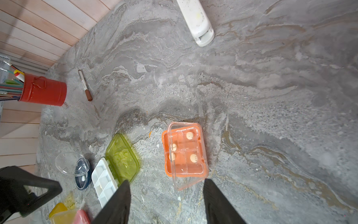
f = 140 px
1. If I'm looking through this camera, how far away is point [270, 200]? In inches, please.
6.6 in
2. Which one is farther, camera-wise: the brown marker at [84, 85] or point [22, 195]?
the brown marker at [84, 85]
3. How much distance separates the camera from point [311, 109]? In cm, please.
15.9 cm
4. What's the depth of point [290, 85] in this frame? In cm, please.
17.0 cm
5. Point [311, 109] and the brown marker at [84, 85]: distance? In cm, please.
50.8 cm
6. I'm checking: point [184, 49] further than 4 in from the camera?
yep
